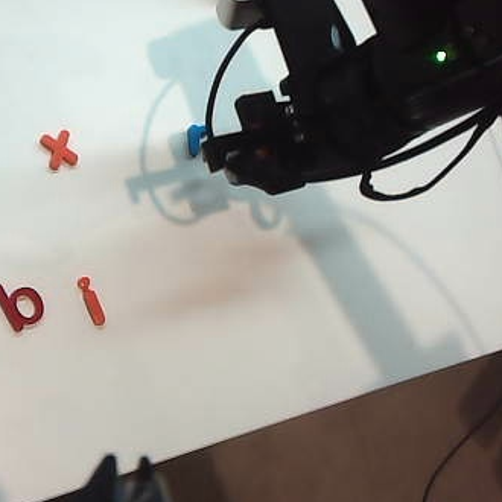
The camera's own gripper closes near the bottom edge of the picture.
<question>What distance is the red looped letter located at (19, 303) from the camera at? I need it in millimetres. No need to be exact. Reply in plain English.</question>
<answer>I'd estimate 426 millimetres.</answer>
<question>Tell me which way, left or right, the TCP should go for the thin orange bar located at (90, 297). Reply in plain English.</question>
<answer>From what I can see, left.</answer>
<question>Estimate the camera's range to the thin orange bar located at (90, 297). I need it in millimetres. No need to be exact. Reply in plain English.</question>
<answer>The thin orange bar located at (90, 297) sits about 444 millimetres away.</answer>
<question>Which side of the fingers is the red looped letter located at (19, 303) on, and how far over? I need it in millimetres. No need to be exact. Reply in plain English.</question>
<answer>It's 101 millimetres left.</answer>
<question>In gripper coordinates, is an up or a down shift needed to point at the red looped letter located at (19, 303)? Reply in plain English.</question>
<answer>In gripper coordinates, pointing straight at the red looped letter located at (19, 303) requires the gripper to move down.</answer>
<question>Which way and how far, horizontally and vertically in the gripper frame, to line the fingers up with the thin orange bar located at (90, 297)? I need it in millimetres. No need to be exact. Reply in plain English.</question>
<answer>The alignment correction needed for the thin orange bar located at (90, 297) in gripper coordinates is 59 millimetres left and 188 millimetres down.</answer>
